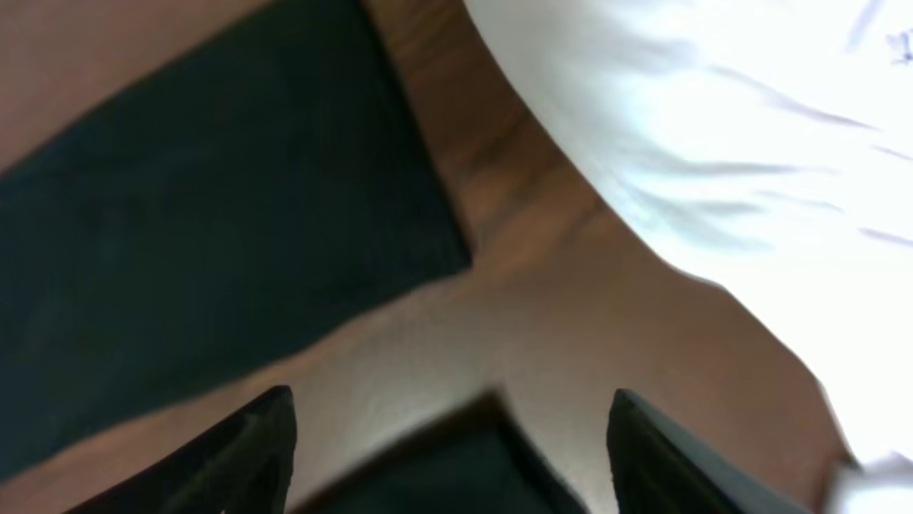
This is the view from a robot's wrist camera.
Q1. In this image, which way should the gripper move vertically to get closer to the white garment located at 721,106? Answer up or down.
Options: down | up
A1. up

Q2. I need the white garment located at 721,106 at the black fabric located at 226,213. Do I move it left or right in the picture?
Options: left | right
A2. left

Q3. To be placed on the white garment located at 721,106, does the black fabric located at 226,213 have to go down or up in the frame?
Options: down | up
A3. up

